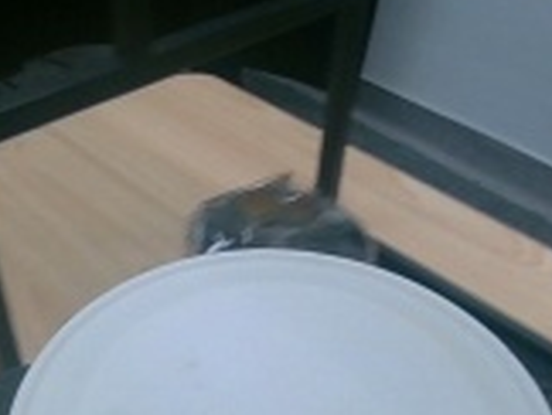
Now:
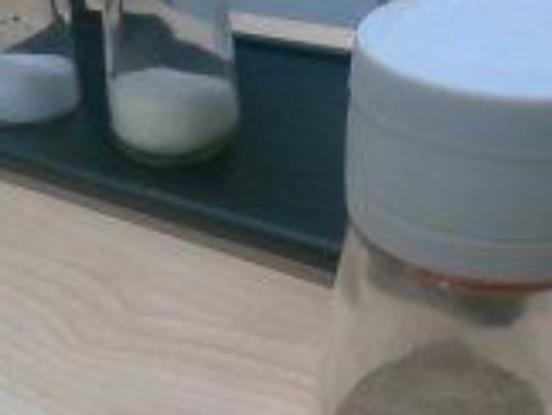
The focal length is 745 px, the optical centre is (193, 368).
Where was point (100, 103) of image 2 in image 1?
out of view
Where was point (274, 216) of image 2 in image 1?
out of view
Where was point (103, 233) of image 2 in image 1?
out of view
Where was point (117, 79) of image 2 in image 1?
out of view
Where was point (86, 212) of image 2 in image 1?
out of view
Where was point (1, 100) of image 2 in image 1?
out of view
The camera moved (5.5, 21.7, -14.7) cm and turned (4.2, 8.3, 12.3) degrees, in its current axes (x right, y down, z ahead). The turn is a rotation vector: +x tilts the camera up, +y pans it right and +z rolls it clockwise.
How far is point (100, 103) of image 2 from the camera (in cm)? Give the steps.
In image 1: out of view, so can't triangulate
Depth ≈ 43.6 cm
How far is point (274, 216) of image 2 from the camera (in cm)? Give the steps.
In image 1: out of view, so can't triangulate
Depth ≈ 33.3 cm
